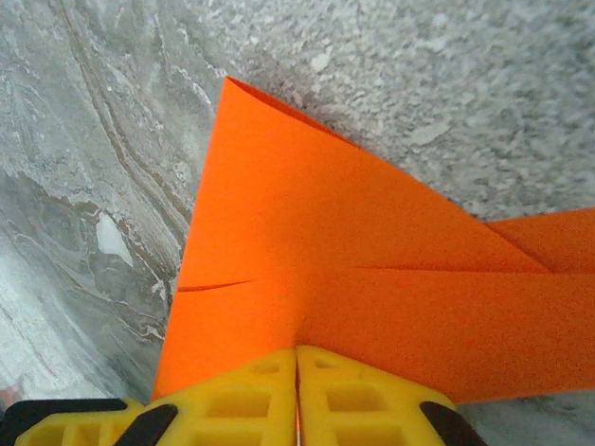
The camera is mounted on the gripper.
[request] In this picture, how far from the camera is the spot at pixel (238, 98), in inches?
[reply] 3.0 inches
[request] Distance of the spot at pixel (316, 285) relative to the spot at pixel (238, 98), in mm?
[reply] 42 millimeters
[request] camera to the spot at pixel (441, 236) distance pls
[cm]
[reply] 6.2 centimeters
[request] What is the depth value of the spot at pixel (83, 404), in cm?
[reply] 13.9 centimeters
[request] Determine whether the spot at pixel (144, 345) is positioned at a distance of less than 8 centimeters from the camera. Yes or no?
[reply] no
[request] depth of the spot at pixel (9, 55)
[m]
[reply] 0.130 meters
